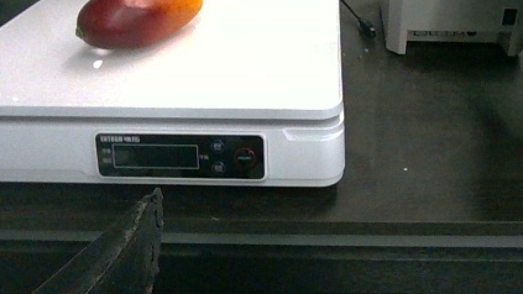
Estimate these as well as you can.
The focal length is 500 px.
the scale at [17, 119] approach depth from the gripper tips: 0.244 metres.
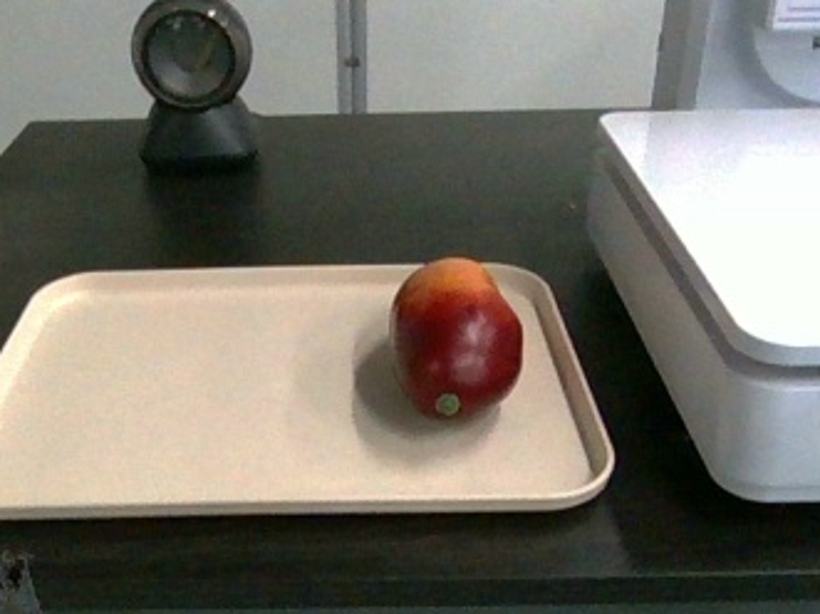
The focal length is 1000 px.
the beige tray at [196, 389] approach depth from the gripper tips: 0.356 metres.
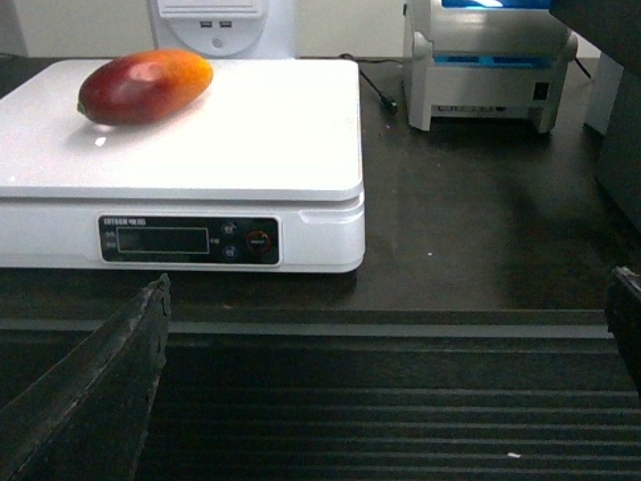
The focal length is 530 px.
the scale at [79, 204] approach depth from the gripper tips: 0.243 metres.
